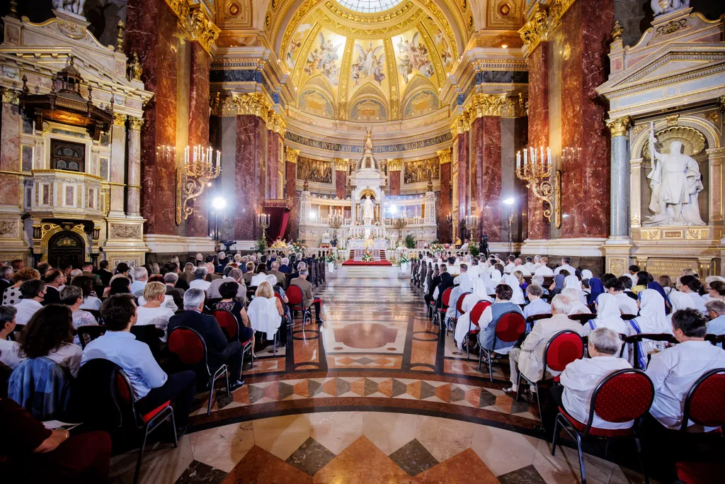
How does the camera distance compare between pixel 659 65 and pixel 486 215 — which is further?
pixel 486 215

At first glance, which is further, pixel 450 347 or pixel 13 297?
pixel 450 347

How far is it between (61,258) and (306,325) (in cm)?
601

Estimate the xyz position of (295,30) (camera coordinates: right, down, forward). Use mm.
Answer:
(-4000, -12657, 21828)

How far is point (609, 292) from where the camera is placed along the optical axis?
4863 millimetres

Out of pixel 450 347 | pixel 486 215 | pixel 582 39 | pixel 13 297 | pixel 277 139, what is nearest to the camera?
pixel 13 297

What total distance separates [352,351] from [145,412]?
3618mm

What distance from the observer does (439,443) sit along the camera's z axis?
338cm

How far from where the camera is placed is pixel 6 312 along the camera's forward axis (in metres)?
2.81

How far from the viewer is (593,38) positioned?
10.2 meters

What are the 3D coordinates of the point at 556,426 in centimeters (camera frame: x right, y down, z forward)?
(168, 159, 316)

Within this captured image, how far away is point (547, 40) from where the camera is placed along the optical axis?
12.8 metres

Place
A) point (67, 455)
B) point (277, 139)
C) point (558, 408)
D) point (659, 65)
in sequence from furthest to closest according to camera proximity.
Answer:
1. point (277, 139)
2. point (659, 65)
3. point (558, 408)
4. point (67, 455)

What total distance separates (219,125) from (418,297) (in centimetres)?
1238

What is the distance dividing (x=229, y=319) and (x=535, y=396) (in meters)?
3.82

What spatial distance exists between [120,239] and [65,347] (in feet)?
26.3

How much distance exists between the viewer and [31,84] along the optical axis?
8086 millimetres

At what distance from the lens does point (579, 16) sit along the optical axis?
1059cm

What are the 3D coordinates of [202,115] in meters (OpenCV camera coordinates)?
(-6.03, -4.79, 13.80)

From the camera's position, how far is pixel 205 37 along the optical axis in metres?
14.0

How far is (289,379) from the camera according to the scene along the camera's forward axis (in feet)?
16.1

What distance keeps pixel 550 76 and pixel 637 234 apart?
252 inches

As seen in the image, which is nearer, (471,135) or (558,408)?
(558,408)
